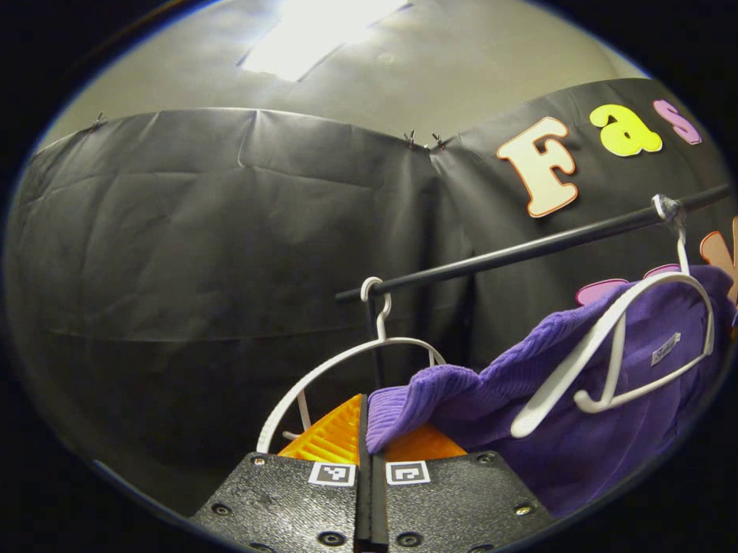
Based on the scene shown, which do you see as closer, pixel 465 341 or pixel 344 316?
pixel 344 316

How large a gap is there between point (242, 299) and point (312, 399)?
228mm

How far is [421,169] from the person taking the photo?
834 millimetres

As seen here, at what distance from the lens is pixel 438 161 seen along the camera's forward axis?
3.017 feet

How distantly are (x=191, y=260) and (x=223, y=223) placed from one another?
0.096 m

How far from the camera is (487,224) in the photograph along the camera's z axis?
714 millimetres

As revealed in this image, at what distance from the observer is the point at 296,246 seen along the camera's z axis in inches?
17.60

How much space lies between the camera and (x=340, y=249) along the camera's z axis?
507mm

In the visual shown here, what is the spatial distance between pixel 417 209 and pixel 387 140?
35.8 cm

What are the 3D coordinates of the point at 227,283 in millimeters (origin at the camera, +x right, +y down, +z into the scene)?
(-226, 12, 356)

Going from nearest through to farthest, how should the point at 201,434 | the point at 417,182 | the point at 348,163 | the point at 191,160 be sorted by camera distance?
the point at 201,434, the point at 191,160, the point at 348,163, the point at 417,182

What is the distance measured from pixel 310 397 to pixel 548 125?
1000 mm

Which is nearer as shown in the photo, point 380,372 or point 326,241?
point 380,372

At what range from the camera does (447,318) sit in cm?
63.1

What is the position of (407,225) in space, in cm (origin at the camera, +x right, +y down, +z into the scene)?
(10.3, -15.7, 66.0)

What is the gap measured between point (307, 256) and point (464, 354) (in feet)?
1.768

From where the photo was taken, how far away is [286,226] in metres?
0.451

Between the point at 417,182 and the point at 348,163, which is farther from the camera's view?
the point at 417,182

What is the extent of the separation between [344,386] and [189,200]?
1.600 feet

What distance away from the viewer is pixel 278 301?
0.394 m

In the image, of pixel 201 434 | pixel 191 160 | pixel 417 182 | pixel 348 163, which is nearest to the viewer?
pixel 201 434

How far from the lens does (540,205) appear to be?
0.558 metres

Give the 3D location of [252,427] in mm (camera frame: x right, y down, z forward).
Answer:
(-196, 285, 315)
